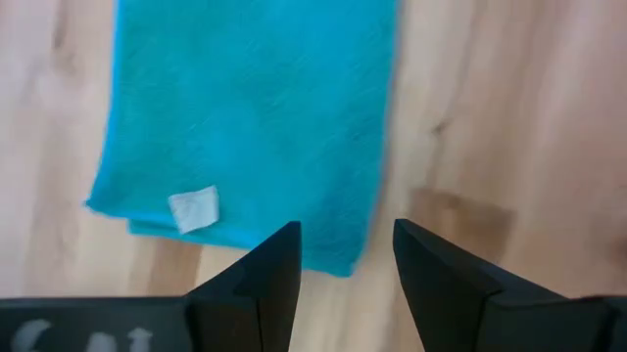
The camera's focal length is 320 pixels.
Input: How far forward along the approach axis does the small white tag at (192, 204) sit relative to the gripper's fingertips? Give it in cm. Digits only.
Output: 4.7
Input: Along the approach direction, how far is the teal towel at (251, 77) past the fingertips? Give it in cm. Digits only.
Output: 5.9
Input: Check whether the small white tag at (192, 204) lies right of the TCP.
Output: No.
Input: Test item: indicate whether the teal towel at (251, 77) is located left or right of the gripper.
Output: left
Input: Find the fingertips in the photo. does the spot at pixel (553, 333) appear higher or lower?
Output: Lower.
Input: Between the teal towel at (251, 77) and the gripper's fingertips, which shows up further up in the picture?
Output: The teal towel at (251, 77).
